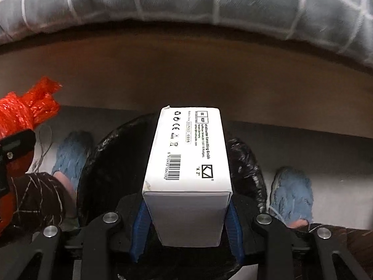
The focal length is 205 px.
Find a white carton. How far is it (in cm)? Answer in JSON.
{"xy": [189, 152], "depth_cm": 10.3}
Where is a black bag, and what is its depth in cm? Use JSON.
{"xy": [104, 165], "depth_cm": 31.4}
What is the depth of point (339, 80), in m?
0.162
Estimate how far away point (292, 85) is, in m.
0.191
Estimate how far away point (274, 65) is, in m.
0.167
